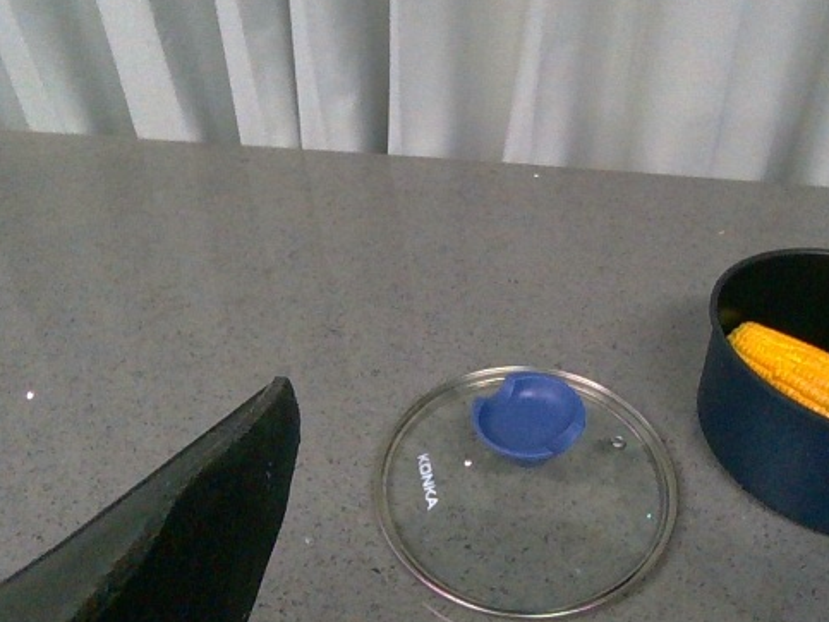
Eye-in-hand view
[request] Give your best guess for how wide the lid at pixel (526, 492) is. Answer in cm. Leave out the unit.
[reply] 16.7
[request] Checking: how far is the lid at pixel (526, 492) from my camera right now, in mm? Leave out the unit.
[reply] 381
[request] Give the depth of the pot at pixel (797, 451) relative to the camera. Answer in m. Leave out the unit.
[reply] 0.343
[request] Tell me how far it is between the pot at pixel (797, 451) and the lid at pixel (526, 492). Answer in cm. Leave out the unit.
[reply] 14.4
